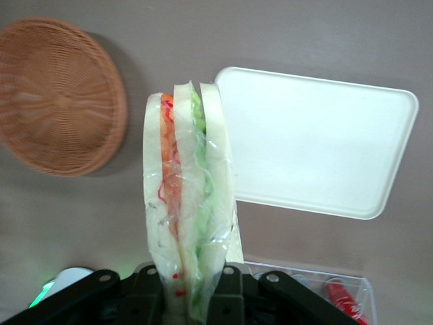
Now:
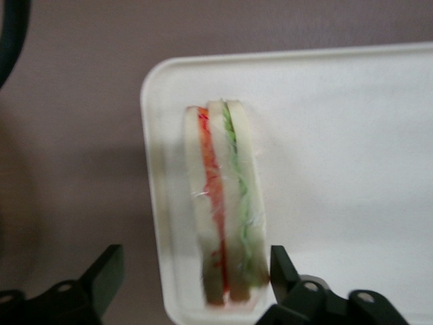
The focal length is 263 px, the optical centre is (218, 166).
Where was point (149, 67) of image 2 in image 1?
[221, 67]
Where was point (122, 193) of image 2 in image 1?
hidden
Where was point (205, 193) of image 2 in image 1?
moved
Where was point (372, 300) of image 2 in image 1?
on the gripper
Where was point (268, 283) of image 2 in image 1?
on the gripper
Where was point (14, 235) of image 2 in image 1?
[134, 138]
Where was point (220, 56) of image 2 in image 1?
[254, 69]
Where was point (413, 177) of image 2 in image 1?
[328, 137]
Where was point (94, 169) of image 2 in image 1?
hidden
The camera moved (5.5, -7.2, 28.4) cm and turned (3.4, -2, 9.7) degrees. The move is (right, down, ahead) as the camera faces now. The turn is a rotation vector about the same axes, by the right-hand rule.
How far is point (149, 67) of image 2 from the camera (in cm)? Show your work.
In image 1: (221, 67)
Lens distortion: small
Corrected for the turn = (221, 67) rotated by (-3.4, 2, -9.7) degrees = (215, 85)
Parallax in x = 215 - 149 = 66 px
Pixels from centre = 215 - 218 = -3 px
Depth = (focal length · move right - pixels from centre · move ahead) / parallax = (263 · 5.5 - (-3) · 28.4) / 66 = (1446.5 - (-85.2)) / 66 = 1531.7 / 66 = 23.2 cm
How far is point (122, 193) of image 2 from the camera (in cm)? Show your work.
In image 1: hidden, so can't triangulate
Depth ≈ 25.8 cm
